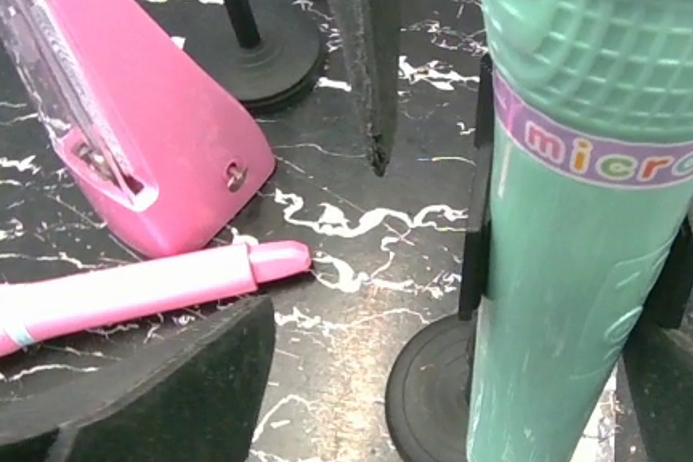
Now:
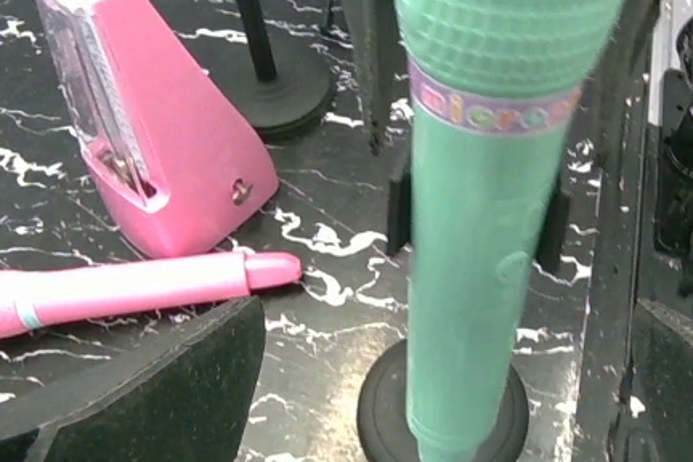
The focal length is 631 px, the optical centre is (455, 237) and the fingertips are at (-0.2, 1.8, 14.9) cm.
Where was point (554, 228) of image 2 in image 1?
[678, 276]
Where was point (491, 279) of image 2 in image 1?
[597, 342]
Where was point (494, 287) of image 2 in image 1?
[599, 349]
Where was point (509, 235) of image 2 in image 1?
[627, 294]
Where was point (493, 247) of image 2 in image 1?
[605, 310]
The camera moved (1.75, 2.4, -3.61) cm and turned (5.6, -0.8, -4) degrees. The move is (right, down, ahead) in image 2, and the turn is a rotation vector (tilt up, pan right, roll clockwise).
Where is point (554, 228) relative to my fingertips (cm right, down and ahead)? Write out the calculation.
Same point in image 1: (678, 276)
Lens distortion: small
Corrected for the turn = (678, 276) rotated by (-5.6, 0.8, 4) degrees = (685, 355)
Disparity in x = 685 − 554 = 131 px
Pixels from centre = 685 − 455 = 230 px
Depth = (focal length × move right − pixels from centre × move ahead) ÷ disparity = (631 × 1.75 − 230 × (-3.61)) ÷ 131 = (1104.25 − (-830.3)) ÷ 131 = 1934.55 ÷ 131 = 14.8 cm
Right of the camera = (x − centre x) × depth ÷ focal length = (554 − 455) × 14.8 ÷ 631 = 2.3 cm
Down from the camera = (y − centre y) × depth ÷ focal length = (228 − 237) × 14.8 ÷ 631 = -0.2 cm
From the fingertips = (right, down, depth) − fingertips = (2.3, -0.2, 14.8) − (-0.2, 1.8, 14.9) = (2.5, -2.0, -0.1) cm
Would the fingertips close on that exact spot? maybe
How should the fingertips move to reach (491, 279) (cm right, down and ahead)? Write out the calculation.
Same point in image 1: (597, 342)
Lens distortion: small
Corrected for the turn = (597, 342) rotated by (-5.6, 0.8, 4) degrees = (599, 417)
Disparity in y = 417 − 279 = 138 px
Pixels from centre = 417 − 237 = 180 px
Depth = (focal length × move down − pixels from centre × move ahead) ÷ disparity = (631 × 2.4 − 180 × (-3.61)) ÷ 138 = (1514.4 − (-649.8)) ÷ 138 = 2164.2 ÷ 138 = 15.7 cm
Right of the camera = (x − centre x) × depth ÷ focal length = (491 − 455) × 15.7 ÷ 631 = 0.9 cm
Down from the camera = (y − centre y) × depth ÷ focal length = (279 − 237) × 15.7 ÷ 631 = 1.0 cm
From the fingertips = (right, down, depth) − fingertips = (0.9, 1.0, 15.7) − (-0.2, 1.8, 14.9) = (1.1, -0.8, 0.8) cm
Would the fingertips close on that exact spot? maybe
